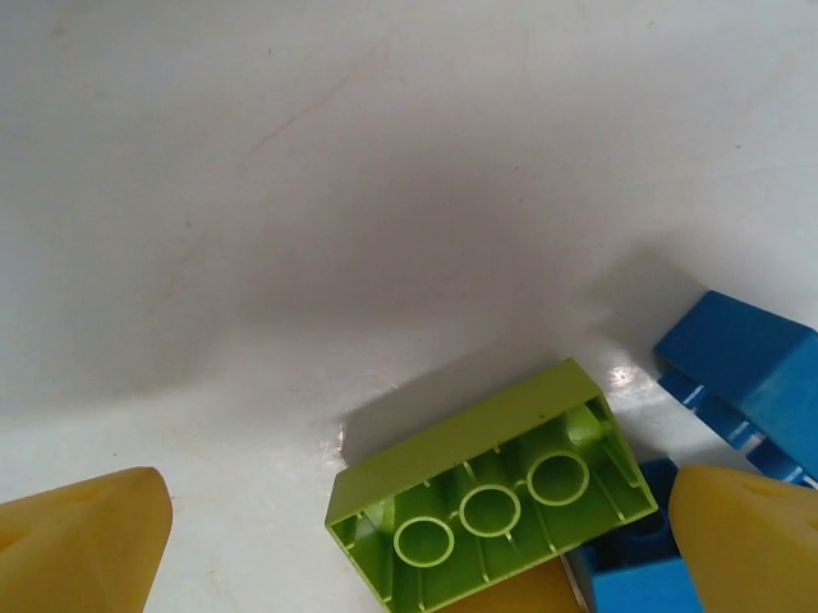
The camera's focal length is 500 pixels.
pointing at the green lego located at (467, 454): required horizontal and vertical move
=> right: 1.0 cm; up: 0.0 cm
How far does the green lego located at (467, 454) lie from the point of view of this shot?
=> approx. 10.2 cm
